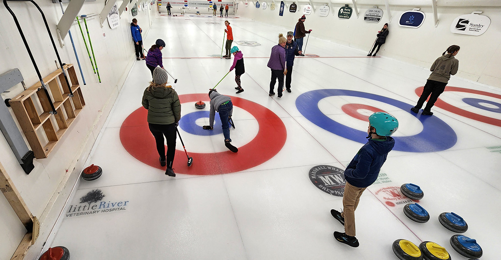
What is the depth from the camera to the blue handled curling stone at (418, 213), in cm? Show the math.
Edges: (405, 205), (427, 221)
True size across the line of sight ≈ 37.8 cm
Apparent size = √((427 - 405)² + (221 - 205)²) = 27 px
Focal length ≈ 230 px
Depth = focal length × true size / apparent size = 230 × 37.8 / 27 = 322.0 cm
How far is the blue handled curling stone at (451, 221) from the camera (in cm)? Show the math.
Edges: (439, 214), (467, 230)
True size across the line of sight ≈ 42.0 cm
Apparent size = √((467 - 439)² + (230 - 214)²) = 32 px
Depth = focal length × true size / apparent size = 230 × 42.0 / 32 = 301.9 cm
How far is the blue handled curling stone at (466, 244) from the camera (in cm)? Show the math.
Edges: (450, 241), (482, 252)
True size across the line of sight ≈ 41.3 cm
Apparent size = √((482 - 450)² + (252 - 241)²) = 34 px
Depth = focal length × true size / apparent size = 230 × 41.3 / 34 = 279.4 cm
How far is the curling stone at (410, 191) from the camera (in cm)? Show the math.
Edges: (400, 186), (423, 196)
True size across the line of sight ≈ 38.3 cm
Apparent size = √((423 - 400)² + (196 - 186)²) = 25 px
Depth = focal length × true size / apparent size = 230 × 38.3 / 25 = 352.4 cm
